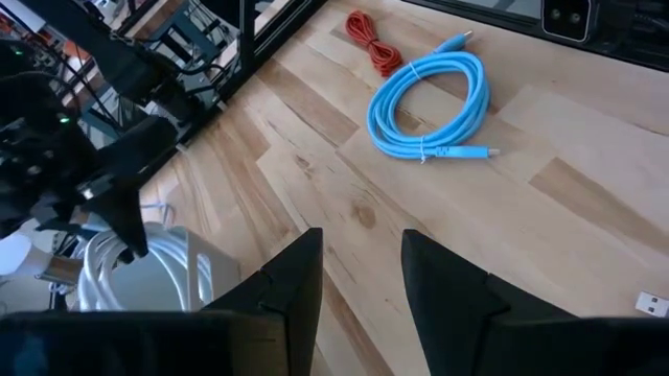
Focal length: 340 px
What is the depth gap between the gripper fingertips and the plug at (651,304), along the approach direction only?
About 0.070 meters, forward only.
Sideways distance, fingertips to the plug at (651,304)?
0.178 meters right.
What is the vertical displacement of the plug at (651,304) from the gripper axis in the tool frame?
I'd say 0.077 meters down.
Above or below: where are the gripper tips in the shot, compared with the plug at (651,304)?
The gripper tips appear above the plug at (651,304) in the shot.
